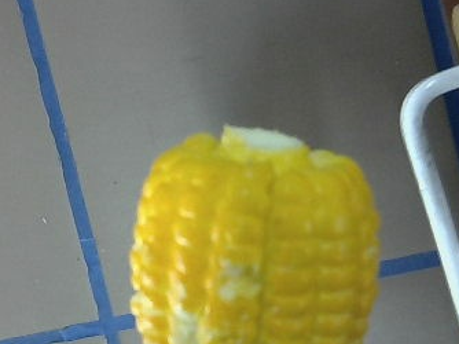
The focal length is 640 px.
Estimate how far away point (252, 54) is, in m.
0.394
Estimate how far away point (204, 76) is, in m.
0.400
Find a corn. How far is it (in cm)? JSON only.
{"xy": [256, 255], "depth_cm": 11.0}
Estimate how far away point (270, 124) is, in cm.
39.7
